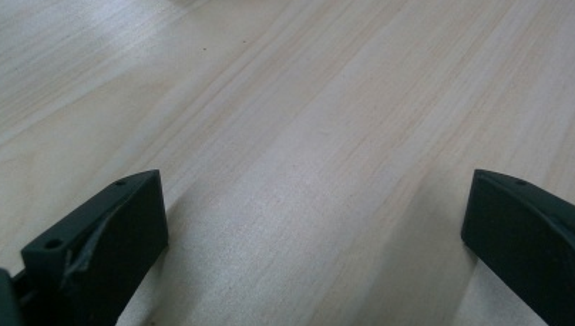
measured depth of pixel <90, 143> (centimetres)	13
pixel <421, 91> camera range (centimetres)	15
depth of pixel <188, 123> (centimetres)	14
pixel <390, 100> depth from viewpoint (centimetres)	14
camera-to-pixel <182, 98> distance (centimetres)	14
